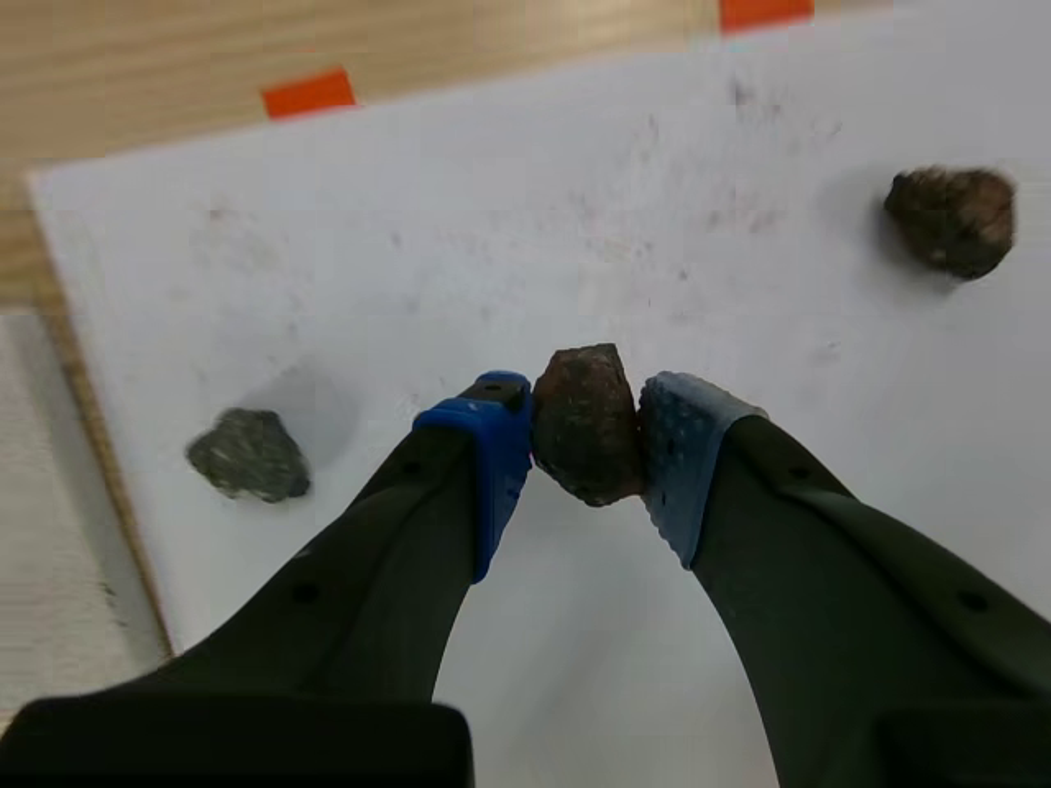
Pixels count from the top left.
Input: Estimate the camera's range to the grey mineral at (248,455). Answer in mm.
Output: 142 mm
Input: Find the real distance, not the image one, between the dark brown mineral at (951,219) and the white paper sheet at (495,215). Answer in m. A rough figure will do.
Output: 0.10 m
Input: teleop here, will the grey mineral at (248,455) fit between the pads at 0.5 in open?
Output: No
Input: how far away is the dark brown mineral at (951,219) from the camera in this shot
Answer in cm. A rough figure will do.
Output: 13 cm
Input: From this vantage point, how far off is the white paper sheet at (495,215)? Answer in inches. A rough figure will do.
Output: 6 in
